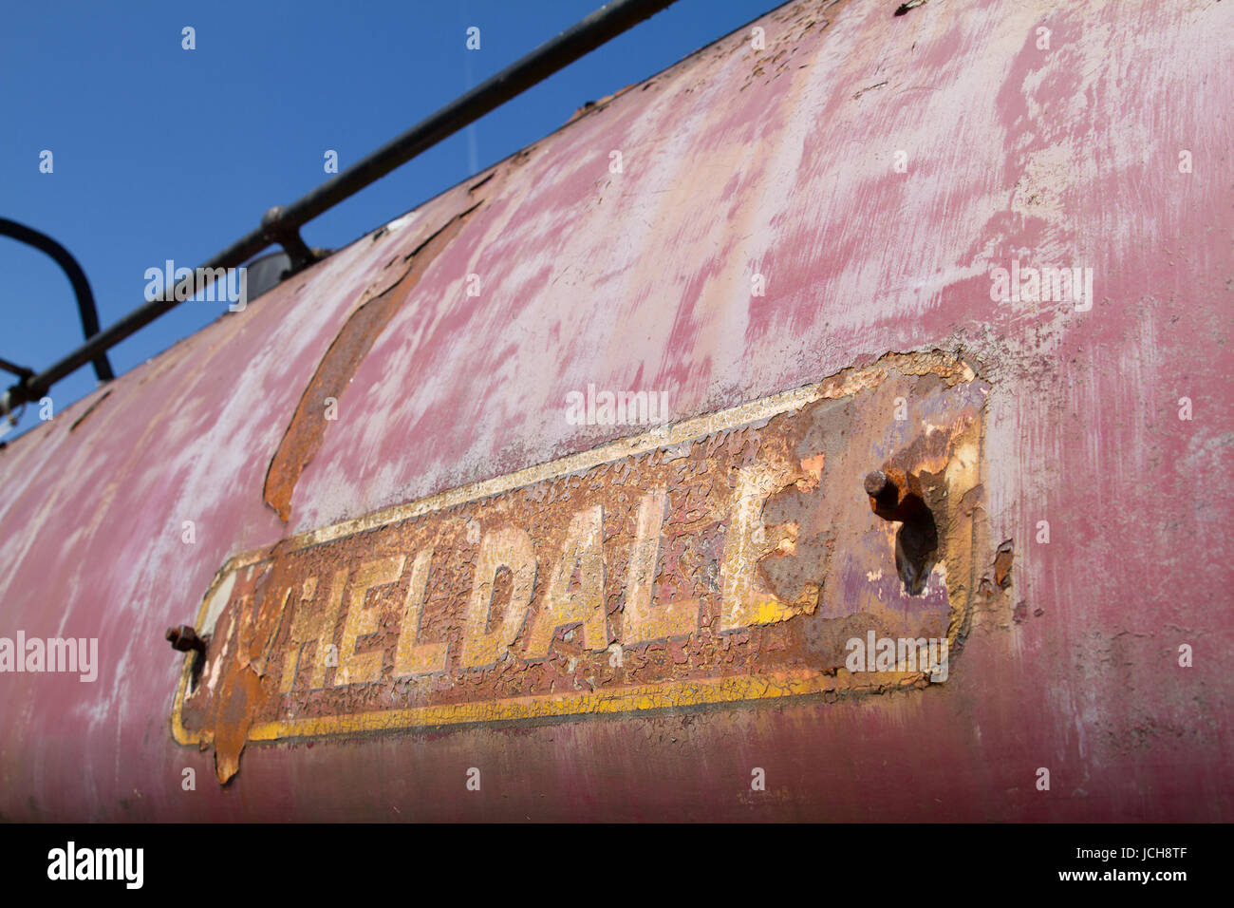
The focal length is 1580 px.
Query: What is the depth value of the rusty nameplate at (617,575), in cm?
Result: The camera is 116.9 centimeters from the rusty nameplate at (617,575).
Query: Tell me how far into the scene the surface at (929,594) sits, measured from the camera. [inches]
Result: Around 39.2 inches.
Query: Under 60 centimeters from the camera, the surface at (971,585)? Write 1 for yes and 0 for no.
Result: 0
